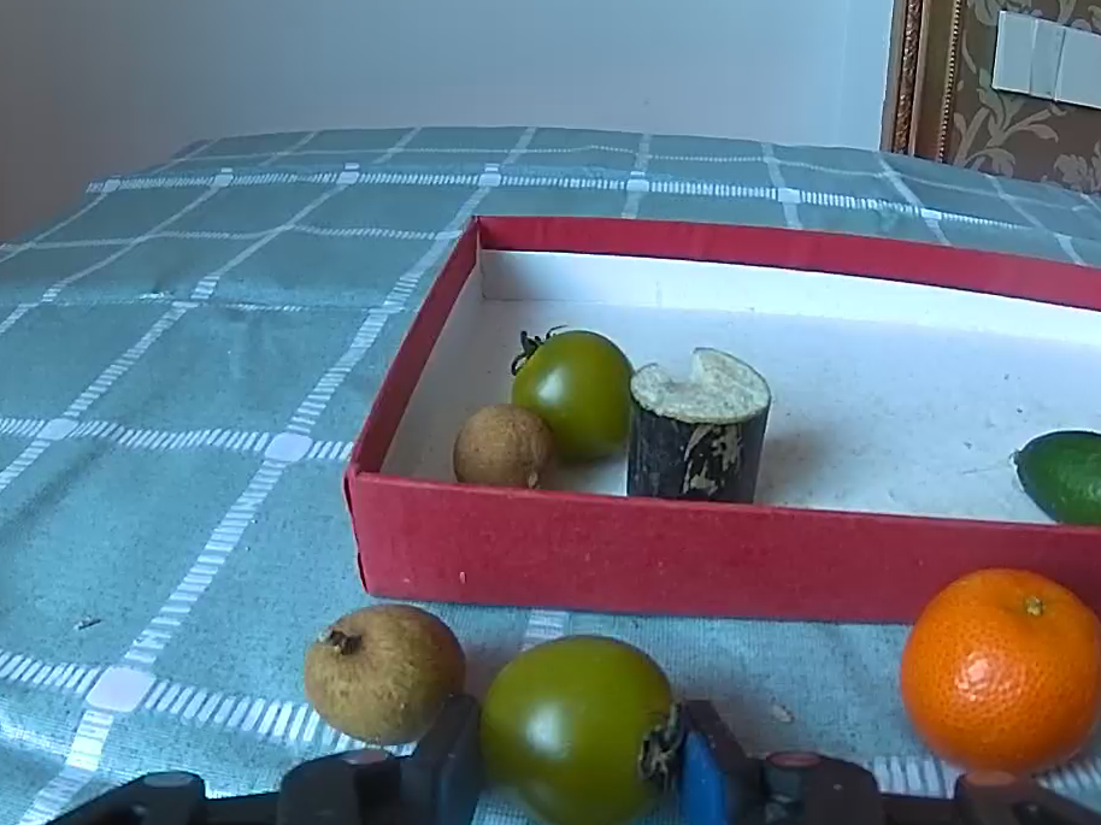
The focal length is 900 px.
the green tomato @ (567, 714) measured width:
2.8 cm.
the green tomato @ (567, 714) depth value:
13.3 cm.
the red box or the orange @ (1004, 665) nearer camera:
The orange.
